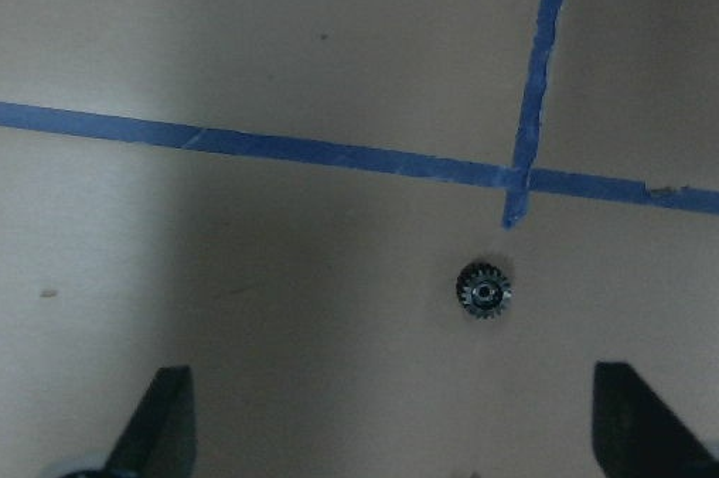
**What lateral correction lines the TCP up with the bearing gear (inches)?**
Right: 1.9 inches

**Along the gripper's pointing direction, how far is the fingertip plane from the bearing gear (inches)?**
4.8 inches

